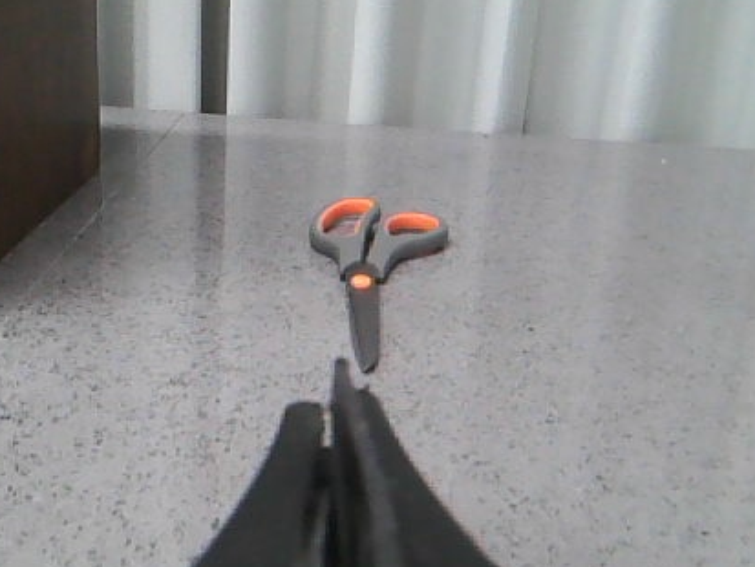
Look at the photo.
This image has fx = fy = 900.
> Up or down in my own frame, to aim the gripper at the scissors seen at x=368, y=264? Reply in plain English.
To aim directly at the scissors seen at x=368, y=264, the end effector must shift, in its own frame, down.
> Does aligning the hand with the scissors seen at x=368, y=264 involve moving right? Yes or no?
Yes.
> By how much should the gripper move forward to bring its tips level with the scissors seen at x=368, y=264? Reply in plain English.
The axial distance from the jaws to the scissors seen at x=368, y=264 is 12.7 in.
